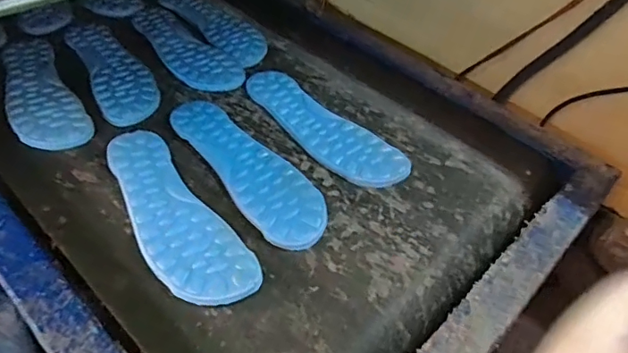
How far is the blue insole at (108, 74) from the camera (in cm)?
68.1
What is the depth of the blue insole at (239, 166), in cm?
57.3
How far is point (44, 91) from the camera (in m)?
0.627
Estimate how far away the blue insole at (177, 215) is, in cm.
51.4
